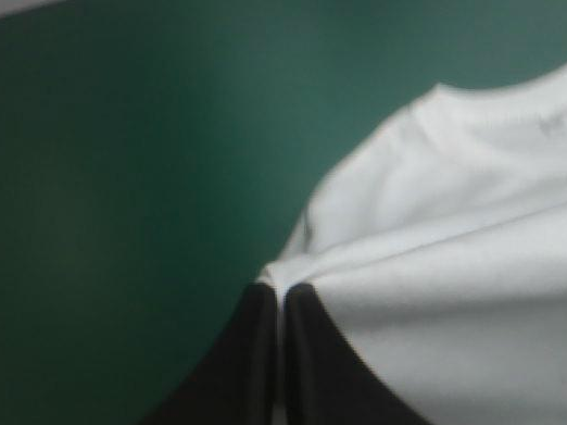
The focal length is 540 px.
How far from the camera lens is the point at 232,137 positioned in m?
0.431

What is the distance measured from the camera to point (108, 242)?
16.12 inches

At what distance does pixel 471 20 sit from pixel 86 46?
0.339 metres

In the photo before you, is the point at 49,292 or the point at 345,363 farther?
the point at 49,292

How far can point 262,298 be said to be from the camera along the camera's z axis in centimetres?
10.8

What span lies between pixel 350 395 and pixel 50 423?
352 millimetres

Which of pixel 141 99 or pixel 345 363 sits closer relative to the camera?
pixel 345 363

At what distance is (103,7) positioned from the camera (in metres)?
0.496

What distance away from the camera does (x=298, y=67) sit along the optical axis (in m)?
0.449

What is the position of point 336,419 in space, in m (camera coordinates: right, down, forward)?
(0.007, 0.026, 0.070)

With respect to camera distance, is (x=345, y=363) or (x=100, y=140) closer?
(x=345, y=363)

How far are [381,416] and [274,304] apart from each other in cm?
3.8

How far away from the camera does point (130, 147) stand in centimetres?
43.7

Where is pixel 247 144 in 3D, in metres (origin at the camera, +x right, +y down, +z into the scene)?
(-0.029, -0.055, 0.428)

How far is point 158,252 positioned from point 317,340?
326 mm

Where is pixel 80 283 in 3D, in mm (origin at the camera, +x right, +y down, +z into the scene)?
(-149, 52, 399)

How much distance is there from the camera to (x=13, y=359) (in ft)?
1.260

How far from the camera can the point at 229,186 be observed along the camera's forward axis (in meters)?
0.416

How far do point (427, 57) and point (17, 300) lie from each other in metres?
0.370

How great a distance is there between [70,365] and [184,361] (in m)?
0.080

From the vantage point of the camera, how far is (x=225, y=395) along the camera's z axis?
0.251 ft
